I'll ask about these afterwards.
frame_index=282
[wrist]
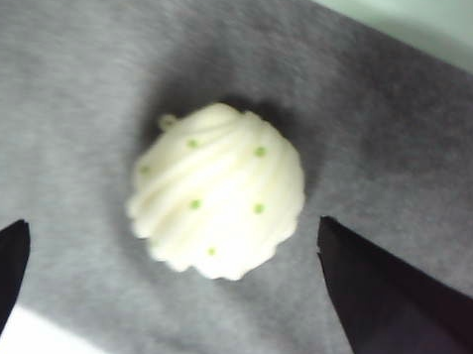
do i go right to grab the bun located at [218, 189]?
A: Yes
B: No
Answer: A: Yes
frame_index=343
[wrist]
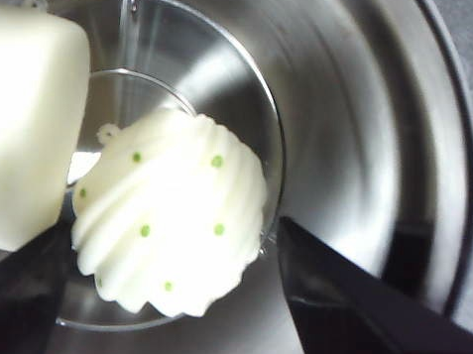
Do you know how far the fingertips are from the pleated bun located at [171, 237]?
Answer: 1.6 centimetres
